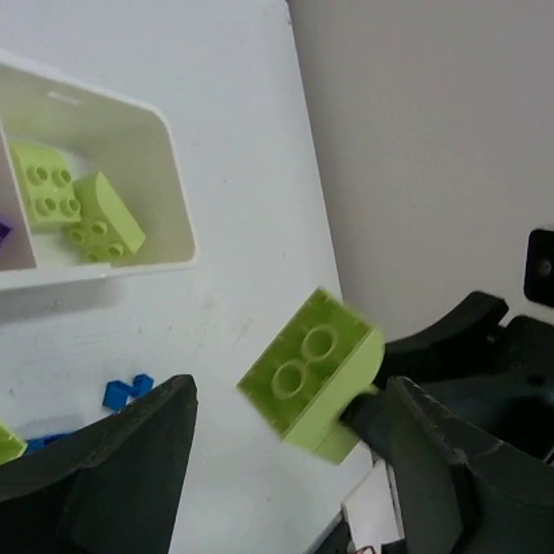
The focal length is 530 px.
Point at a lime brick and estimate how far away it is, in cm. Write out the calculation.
Location: (44, 181)
Edges: (35, 146), (58, 226)
Size in pixels = √((58 - 35)² + (226 - 146)²) = 83 px
Actual size ≈ 4.4 cm
Distance = focal length · actual size / size in pixels = 530 · 4.4 / 83 = 28.1 cm
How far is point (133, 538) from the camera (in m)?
0.097
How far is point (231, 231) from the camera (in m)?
0.494
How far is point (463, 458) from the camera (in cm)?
8.7
